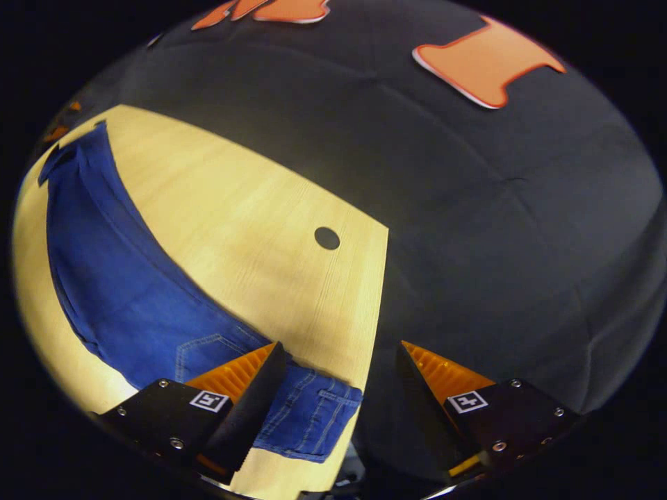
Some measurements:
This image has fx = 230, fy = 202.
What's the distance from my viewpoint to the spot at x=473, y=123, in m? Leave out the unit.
0.29

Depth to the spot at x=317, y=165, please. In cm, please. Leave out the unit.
49

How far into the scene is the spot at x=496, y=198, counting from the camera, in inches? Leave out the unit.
15

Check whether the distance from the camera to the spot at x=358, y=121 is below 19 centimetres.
No

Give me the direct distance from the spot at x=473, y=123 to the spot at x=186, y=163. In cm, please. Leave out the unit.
59

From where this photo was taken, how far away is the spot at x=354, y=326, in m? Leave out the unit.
0.35

